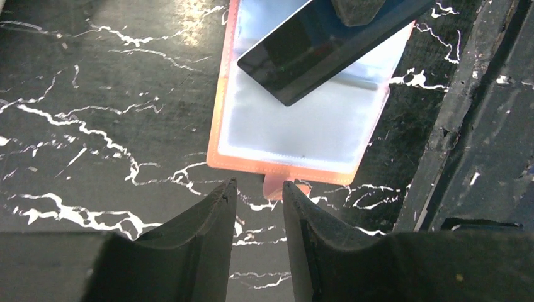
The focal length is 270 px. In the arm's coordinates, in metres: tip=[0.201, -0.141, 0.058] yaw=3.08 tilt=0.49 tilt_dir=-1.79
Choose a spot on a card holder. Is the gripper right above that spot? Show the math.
Card holder: at (301, 141)
Spot straight below the gripper: (254, 160)
Offset right in the picture: about 0.030 m
Offset up in the picture: about 0.013 m
Picture right, in the arm's axes = (cos(yaw), sin(yaw)) = (cos(3.08), sin(3.08)) = (-0.998, 0.062)
Picture up, in the arm's axes = (-sin(yaw), cos(yaw)) = (-0.062, -0.998)
Move = offset right * picture right + offset up * picture up = 0.030 * (-0.998, 0.062) + 0.013 * (-0.062, -0.998) = (-0.031, -0.011) m
Target = tip + move = (0.201, -0.141) + (-0.031, -0.011) = (0.170, -0.152) m
Length of the move = sqrt((-0.031)^2 + (-0.011)^2) = 0.033 m
Lined up (within 0.02 m)? 0.033 >= 0.02, so no
